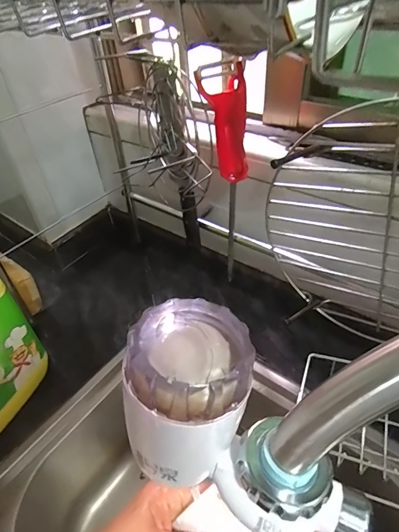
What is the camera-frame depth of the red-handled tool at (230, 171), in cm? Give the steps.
Opposite edges: (198, 69), (232, 277)
Real size across the line of sight ≈ 28.7 cm
Apparent size = sqrt((232 - 198)^2 + (277 - 69)^2) = 211 px
Focal length ≈ 350 px
Distance from the camera = focal length * real size / apparent size = 350 * 28.7 / 211 = 47.6 cm
